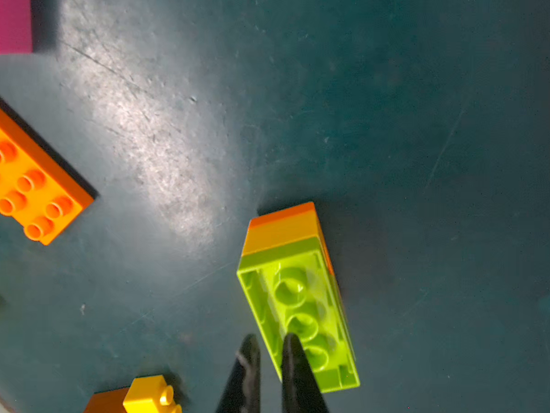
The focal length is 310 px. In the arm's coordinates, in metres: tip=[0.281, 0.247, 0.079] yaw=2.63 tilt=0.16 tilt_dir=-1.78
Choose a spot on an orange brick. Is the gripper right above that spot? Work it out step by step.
Orange brick: at (280, 229)
Spot straight below the gripper: (270, 295)
Error right in the picture ≈ 0.003 m
Error up in the picture ≈ 0.017 m
Picture right, in the arm's axes = (cos(yaw), sin(yaw)) = (cos(2.63), sin(2.63)) = (-0.872, 0.490)
Picture up, in the arm's axes = (-sin(yaw), cos(yaw)) = (-0.490, -0.872)
Move = error right × picture right + error up × picture up = 0.003 × (-0.872, 0.490) + 0.017 × (-0.490, -0.872) = (-0.011, -0.013) m
New position = tip + move = (0.281, 0.247) + (-0.011, -0.013) = (0.270, 0.234) m
Length of the move = √((-0.011)² + (-0.013)²) = 0.017 m
Lined up (within 0.02 m)? 0.017 < 0.02, so yes
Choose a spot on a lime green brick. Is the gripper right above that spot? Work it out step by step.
Lime green brick: at (297, 309)
Spot straight below the gripper: (270, 295)
Error right in the picture ≈ 0.011 m
Error up in the picture ≈ -0.004 m
Picture right, in the arm's axes = (cos(yaw), sin(yaw)) = (cos(2.63), sin(2.63)) = (-0.872, 0.490)
Picture up, in the arm's axes = (-sin(yaw), cos(yaw)) = (-0.490, -0.872)
Move = error right × picture right + error up × picture up = 0.011 × (-0.872, 0.490) + (-0.004) × (-0.490, -0.872) = (-0.008, 0.009) m
New position = tip + move = (0.281, 0.247) + (-0.008, 0.009) = (0.273, 0.256) m
Length of the move = √((-0.008)² + 0.009²) = 0.012 m
Lined up (within 0.02 m)? 0.012 < 0.02, so yes
